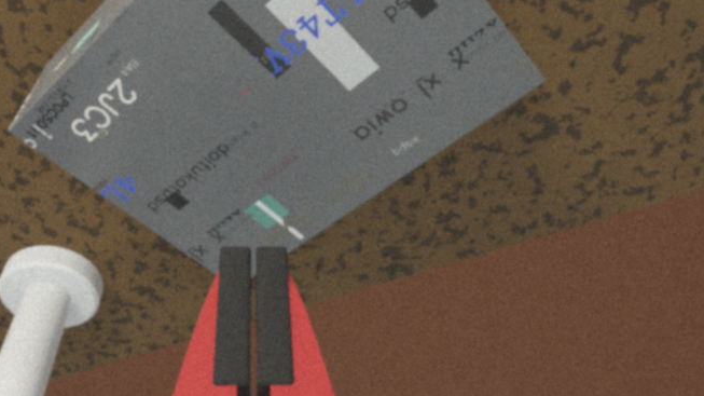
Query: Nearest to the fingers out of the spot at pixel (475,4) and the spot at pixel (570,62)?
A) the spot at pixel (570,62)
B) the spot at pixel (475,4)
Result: B
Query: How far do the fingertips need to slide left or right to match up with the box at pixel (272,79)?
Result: 0.4 inches to the right.
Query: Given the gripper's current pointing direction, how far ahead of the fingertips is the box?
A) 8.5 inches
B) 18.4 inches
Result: A
